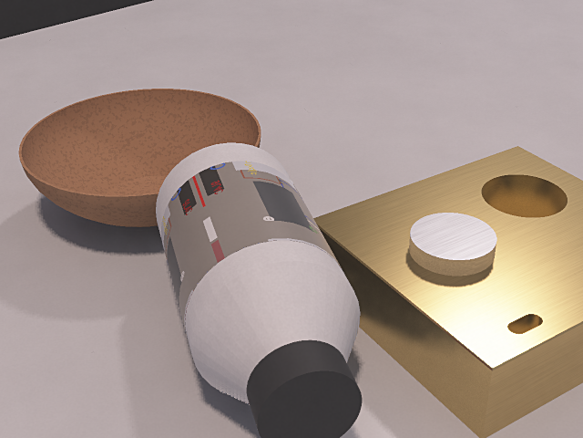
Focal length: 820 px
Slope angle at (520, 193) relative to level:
90°
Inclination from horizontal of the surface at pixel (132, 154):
36°
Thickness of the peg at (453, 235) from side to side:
3 cm
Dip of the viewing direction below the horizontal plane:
32°
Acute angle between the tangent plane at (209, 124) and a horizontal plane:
54°
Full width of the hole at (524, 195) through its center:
3 cm
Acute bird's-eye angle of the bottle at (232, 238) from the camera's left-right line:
75°
